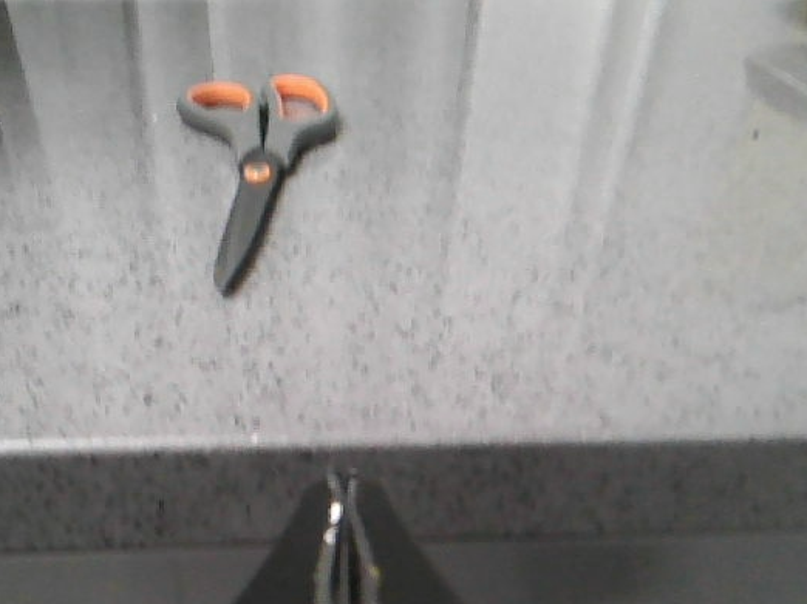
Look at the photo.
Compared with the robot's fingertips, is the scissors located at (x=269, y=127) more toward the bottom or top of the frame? The scissors located at (x=269, y=127) is closer to the top edge than the robot's fingertips.
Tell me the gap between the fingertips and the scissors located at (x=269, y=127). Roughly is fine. 27 cm away.
